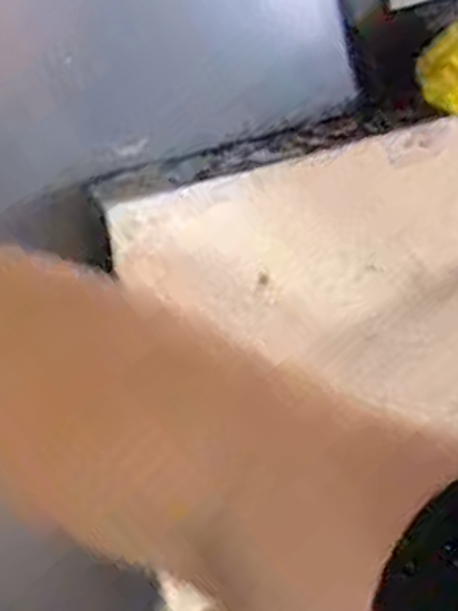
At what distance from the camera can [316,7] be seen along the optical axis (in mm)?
448

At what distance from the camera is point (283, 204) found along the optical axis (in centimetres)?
47.0

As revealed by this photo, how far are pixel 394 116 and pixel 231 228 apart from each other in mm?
98

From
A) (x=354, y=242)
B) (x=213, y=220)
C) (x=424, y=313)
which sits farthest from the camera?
(x=424, y=313)

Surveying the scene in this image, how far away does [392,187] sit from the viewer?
49.6 cm

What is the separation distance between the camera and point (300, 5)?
1.462ft

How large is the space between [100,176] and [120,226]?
3.1 cm

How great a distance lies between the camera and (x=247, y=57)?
0.458 meters

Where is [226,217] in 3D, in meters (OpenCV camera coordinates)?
(-0.001, -0.041, 0.456)

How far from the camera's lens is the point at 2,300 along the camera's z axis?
1.002ft

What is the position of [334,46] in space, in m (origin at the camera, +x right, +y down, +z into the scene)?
(0.050, -0.124, 0.461)

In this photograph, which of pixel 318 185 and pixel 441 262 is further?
pixel 441 262

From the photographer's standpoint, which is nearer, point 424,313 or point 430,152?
point 430,152

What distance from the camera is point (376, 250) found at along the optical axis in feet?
1.684

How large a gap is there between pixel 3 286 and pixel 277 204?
19.1cm

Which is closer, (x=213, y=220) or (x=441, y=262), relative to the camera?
(x=213, y=220)

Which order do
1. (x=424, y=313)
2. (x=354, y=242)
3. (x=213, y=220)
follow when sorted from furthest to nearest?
(x=424, y=313), (x=354, y=242), (x=213, y=220)

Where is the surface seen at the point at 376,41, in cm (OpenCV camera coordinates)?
(7.0, -12.5, 45.5)

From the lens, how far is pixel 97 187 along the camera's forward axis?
449mm

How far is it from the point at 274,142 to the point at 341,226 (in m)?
0.056

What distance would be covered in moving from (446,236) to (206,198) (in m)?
0.160

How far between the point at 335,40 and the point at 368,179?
0.232ft

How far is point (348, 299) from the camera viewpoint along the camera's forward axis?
519 mm
